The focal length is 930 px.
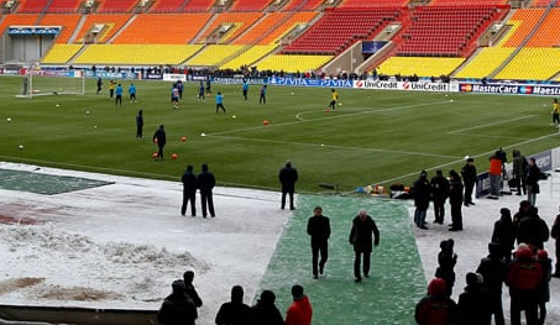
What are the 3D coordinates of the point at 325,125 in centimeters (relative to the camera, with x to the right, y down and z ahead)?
(197, -160, 4011)

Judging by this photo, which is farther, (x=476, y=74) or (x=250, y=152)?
(x=476, y=74)

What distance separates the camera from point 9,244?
17852 mm

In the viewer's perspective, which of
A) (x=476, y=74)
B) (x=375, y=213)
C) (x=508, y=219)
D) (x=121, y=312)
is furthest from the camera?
(x=476, y=74)

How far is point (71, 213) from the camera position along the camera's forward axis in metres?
21.4

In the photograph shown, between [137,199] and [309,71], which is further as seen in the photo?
[309,71]

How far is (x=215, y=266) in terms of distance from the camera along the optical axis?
16597 mm

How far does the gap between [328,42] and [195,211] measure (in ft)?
189

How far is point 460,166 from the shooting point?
2900 centimetres

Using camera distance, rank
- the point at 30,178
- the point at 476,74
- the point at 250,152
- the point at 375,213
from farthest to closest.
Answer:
the point at 476,74 > the point at 250,152 > the point at 30,178 > the point at 375,213

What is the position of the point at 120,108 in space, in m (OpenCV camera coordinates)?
(-8.25, -2.81, 47.75)

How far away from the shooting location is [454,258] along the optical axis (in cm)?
1354

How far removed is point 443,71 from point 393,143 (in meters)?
35.7

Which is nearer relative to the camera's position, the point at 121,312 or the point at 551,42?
the point at 121,312

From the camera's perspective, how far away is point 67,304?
1400cm

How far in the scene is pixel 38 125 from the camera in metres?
39.6

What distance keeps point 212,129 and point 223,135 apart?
2.23 m

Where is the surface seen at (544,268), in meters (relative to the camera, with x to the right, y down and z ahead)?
(3.71, 1.49, 13.23)

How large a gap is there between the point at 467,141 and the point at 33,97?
96.3ft

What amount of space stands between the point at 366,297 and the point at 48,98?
42.3m

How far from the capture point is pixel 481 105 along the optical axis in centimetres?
5069

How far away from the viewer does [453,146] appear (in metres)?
33.5

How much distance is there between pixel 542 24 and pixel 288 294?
63.1 meters
